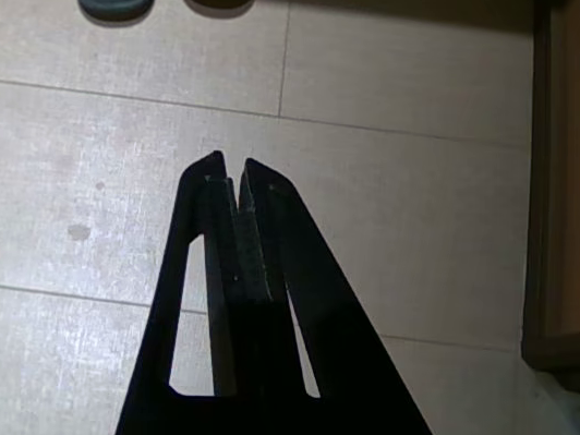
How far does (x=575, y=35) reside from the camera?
68.8cm

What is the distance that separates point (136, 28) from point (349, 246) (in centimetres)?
29.6

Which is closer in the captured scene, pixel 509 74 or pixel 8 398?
pixel 8 398

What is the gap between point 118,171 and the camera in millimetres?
647

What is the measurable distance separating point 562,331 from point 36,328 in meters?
0.45

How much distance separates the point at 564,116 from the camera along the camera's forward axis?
0.69 meters

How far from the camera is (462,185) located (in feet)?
2.31

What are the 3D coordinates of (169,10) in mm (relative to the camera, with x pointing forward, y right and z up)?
(692, -122, 207)

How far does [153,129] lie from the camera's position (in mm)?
662

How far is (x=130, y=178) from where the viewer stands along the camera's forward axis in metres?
0.65

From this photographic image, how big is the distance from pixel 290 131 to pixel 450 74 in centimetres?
17.3

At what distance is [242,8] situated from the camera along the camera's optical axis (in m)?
0.71

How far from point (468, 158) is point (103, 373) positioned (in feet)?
1.31

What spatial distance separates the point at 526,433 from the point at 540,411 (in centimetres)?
2.4

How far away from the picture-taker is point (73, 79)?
0.66 m

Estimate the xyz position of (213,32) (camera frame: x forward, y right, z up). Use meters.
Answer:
(0.695, -0.078, 0.185)

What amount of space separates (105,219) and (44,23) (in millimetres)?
210

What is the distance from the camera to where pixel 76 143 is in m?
0.65

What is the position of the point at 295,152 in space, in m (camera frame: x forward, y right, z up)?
(0.682, 0.003, 0.063)
